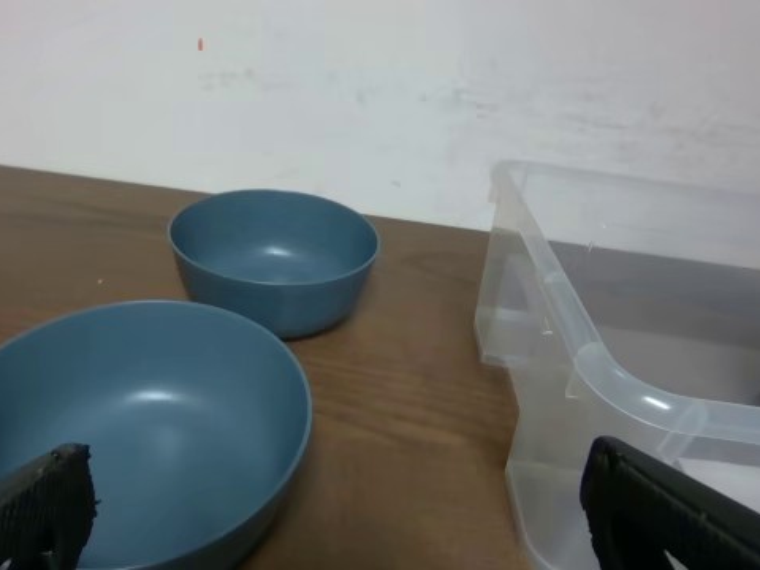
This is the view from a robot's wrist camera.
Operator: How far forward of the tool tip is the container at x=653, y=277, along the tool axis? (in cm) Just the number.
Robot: 31.0
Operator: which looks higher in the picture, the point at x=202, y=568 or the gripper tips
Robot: the gripper tips
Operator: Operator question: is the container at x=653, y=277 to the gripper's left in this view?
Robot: nope
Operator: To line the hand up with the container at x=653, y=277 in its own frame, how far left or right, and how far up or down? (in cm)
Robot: 26.7 right and 10.6 down
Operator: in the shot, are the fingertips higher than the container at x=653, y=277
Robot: nope
